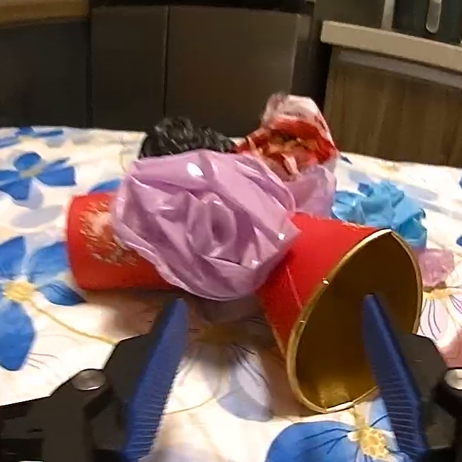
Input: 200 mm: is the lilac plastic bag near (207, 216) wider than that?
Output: no
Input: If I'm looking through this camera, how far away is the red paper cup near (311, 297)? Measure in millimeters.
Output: 139 mm
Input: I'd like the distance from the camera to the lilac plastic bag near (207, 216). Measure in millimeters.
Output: 156 mm
